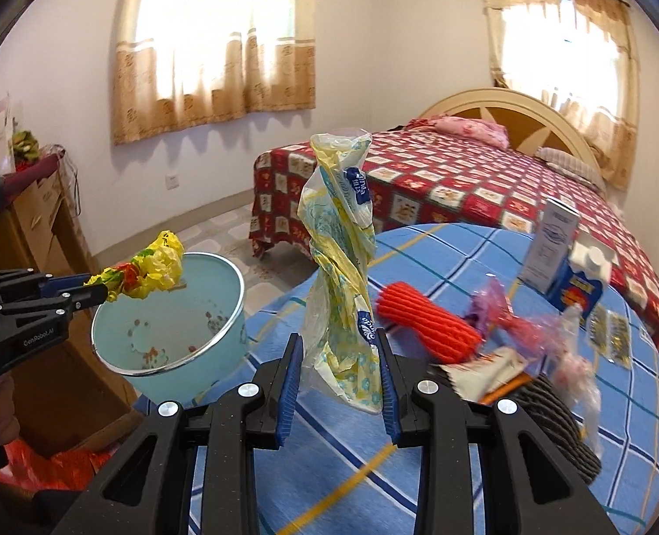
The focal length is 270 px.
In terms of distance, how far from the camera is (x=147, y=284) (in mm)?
182

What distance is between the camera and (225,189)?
5.979ft

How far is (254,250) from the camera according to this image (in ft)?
4.492

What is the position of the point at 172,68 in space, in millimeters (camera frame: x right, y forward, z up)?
(-895, 1023, 1130)

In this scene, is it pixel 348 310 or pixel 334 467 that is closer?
pixel 348 310

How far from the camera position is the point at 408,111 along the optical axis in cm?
237.5

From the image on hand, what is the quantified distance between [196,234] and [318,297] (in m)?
1.740

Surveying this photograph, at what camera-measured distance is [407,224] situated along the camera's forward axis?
2.344ft

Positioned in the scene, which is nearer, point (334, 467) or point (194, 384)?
point (334, 467)

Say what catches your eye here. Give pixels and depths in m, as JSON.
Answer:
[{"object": "blue bedspread", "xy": [337, 465], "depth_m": 0.143}, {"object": "bin", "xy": [171, 316], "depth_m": 0.397}]

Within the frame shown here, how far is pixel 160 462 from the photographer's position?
0.135ft

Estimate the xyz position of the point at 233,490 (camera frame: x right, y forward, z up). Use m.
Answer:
(-0.020, 0.038, -0.045)

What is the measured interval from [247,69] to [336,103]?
3.456ft

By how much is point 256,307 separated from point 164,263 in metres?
0.953

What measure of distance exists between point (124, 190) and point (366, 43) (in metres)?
2.543

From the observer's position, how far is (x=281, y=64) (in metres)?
1.558

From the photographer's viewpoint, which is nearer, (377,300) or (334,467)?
(334,467)

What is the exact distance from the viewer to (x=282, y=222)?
3.731ft
